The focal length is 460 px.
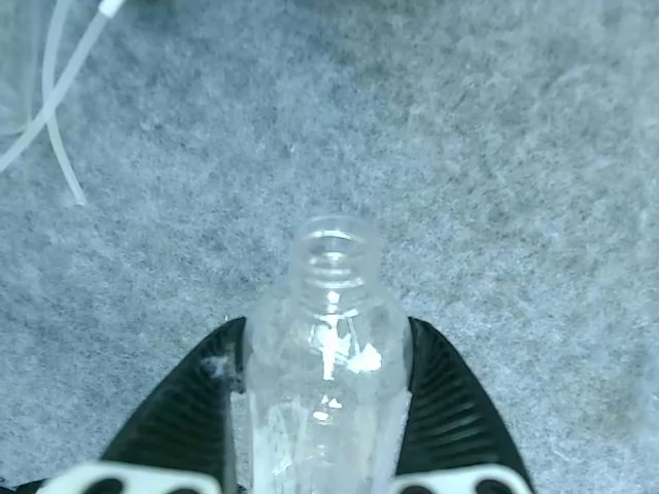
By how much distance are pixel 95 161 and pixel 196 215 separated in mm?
38

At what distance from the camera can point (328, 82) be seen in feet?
0.497

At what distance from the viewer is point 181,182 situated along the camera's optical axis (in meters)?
0.164

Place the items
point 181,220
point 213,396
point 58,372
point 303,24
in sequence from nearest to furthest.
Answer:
point 213,396 < point 303,24 < point 181,220 < point 58,372

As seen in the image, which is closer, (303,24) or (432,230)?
(303,24)

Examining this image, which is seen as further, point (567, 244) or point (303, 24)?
point (567, 244)

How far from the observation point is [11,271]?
177 mm

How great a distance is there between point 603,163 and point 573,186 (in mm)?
12

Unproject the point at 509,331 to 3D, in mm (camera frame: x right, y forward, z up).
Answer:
(67, 186, -34)

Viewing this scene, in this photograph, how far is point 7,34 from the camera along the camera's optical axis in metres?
0.146

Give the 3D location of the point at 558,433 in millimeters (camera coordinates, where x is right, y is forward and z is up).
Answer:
(96, 205, -82)

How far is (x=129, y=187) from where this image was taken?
16.5 centimetres

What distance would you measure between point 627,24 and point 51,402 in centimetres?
25.8

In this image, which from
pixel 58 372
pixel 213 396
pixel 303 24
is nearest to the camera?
pixel 213 396

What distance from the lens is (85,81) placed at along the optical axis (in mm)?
152

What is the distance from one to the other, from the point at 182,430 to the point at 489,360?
0.458 feet

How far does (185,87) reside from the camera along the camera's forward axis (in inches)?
5.99

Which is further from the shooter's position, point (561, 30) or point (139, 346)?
point (139, 346)

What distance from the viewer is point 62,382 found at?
19.4 cm

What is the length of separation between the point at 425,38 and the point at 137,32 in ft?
0.297

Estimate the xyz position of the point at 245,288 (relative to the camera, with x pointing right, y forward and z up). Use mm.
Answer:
(-37, 179, -16)

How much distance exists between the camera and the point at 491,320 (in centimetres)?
18.4

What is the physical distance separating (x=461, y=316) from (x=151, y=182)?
0.126 meters
